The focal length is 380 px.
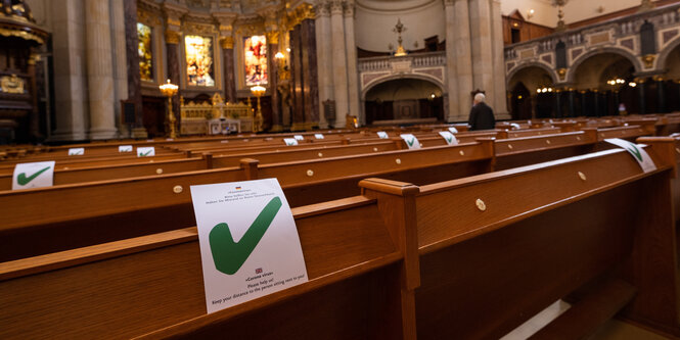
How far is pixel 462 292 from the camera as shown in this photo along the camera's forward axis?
1423 millimetres

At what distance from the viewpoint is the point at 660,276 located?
219 centimetres

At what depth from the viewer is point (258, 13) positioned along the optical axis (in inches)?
832

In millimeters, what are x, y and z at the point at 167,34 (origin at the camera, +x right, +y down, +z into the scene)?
(-8993, -7077, 19750)

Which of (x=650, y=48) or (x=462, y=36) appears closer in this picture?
(x=650, y=48)

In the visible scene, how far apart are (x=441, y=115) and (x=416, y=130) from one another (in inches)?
382

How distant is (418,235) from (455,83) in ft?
56.4

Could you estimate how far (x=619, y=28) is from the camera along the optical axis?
14.3 m

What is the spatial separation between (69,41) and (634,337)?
12.5 meters

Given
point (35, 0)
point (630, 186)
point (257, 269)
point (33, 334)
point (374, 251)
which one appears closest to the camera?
point (33, 334)

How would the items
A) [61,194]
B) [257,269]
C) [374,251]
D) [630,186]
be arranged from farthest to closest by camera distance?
[630,186], [61,194], [374,251], [257,269]

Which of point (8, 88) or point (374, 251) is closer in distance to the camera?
point (374, 251)

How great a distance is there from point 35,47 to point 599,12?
25.6 meters

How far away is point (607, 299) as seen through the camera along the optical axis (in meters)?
2.12

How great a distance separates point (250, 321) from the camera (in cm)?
101

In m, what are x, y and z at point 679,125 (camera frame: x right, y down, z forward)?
(6.10, -0.81, 6.82)

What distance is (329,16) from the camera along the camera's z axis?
17234mm

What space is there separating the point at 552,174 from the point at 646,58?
16.1m

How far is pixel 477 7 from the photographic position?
16359 mm

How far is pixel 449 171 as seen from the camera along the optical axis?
11.6 feet

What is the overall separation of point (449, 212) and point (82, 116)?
11742mm

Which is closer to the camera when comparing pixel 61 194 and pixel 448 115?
pixel 61 194

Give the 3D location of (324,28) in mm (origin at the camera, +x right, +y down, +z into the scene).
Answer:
(-696, -6448, 17219)
